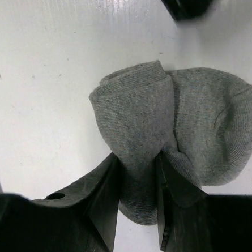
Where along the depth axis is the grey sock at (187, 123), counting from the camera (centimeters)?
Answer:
approx. 13.9 cm
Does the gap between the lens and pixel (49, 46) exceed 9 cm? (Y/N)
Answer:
Y
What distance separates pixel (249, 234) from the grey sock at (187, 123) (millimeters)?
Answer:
approx. 113 mm
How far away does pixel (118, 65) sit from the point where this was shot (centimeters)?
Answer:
approx. 15.0 cm
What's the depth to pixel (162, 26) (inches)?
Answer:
approx. 5.3 in
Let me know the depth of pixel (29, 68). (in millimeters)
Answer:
approx. 166 mm
